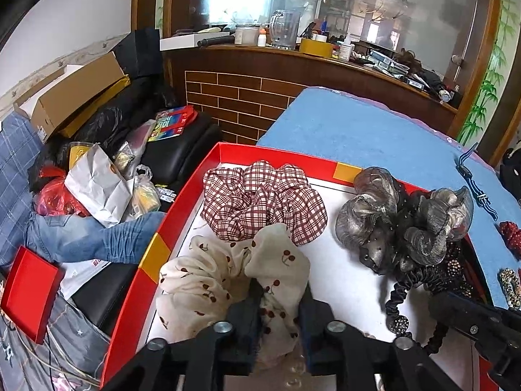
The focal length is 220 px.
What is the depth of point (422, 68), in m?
0.51
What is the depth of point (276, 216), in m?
0.14
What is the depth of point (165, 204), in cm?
63.1
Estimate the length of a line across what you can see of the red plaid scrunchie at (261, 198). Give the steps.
Actual size ~ 8.9 cm
Edges: (203, 199), (324, 204)
Apparent size = sqrt((324 - 203)**2 + (204 - 199)**2) = 121 px
